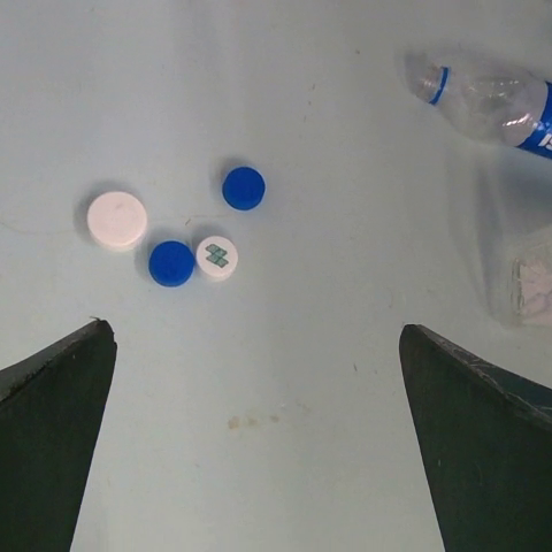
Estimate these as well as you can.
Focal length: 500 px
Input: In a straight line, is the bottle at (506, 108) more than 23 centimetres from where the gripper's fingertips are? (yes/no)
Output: Yes.
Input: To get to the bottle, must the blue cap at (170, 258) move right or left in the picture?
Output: Right.
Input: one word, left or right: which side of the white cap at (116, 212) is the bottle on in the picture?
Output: Right.
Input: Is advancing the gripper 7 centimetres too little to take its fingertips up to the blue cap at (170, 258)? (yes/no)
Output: Yes.
